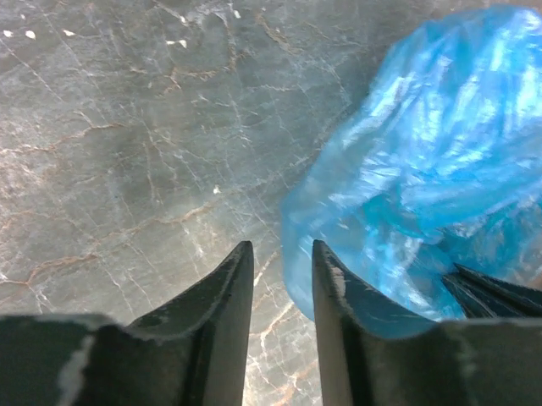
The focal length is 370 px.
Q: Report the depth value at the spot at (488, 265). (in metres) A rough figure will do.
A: The spot at (488, 265) sits about 0.27 m away.
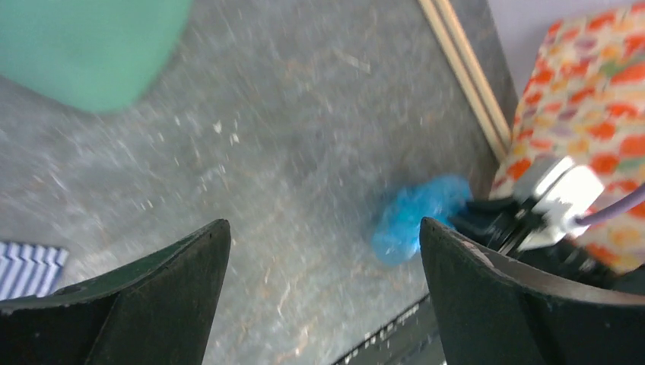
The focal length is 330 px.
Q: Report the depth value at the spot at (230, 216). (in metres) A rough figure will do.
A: The spot at (230, 216) sits about 0.40 m away.
